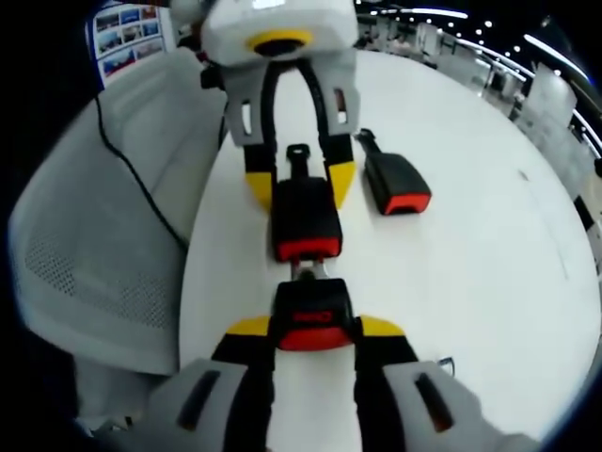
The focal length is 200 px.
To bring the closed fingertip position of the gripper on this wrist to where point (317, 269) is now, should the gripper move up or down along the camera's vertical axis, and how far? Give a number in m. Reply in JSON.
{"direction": "up", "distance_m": 0.033}

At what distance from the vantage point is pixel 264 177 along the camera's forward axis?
0.490ft

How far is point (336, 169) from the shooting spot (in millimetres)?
146

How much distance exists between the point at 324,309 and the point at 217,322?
0.087m

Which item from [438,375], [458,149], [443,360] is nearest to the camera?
[438,375]

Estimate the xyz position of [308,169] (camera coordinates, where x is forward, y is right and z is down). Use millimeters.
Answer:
(206, 1, -66)

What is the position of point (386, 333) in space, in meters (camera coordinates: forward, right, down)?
(0.082, 0.038, 0.050)

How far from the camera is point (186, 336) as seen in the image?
125 millimetres

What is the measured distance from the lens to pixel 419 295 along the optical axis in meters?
0.139

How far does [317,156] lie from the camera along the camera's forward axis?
0.231m

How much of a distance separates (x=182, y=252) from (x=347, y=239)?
0.174 metres

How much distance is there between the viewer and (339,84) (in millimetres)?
104

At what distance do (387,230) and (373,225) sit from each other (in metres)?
0.013

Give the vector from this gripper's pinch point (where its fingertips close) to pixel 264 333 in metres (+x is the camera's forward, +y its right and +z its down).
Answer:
(-0.041, -0.024, -0.013)

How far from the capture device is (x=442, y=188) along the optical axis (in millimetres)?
201

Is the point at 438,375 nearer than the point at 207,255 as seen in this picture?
Yes

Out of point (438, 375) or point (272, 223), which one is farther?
point (272, 223)

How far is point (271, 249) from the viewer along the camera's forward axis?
16.7 cm

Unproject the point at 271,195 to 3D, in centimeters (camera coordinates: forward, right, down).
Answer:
(15.9, -3.0, -2.9)

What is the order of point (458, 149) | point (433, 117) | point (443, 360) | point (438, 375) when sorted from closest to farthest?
1. point (438, 375)
2. point (443, 360)
3. point (458, 149)
4. point (433, 117)

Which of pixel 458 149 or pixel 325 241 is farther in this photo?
pixel 458 149

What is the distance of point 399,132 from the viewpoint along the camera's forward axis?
0.879ft

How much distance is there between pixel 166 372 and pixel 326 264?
0.568ft

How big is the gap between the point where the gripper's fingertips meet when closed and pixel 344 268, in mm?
50

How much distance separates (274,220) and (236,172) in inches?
4.45

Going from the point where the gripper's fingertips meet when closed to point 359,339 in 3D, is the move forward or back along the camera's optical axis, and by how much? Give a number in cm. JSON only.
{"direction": "back", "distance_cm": 3.7}

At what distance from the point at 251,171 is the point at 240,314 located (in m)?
0.110
